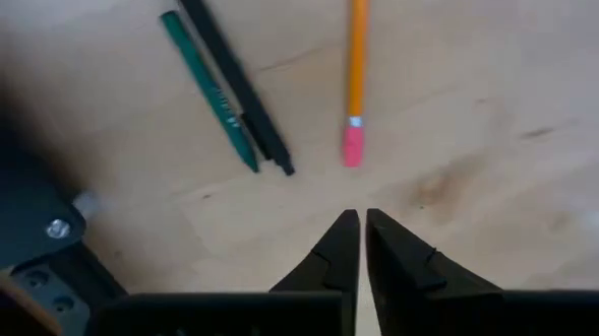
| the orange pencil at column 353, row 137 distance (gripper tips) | 8 cm |
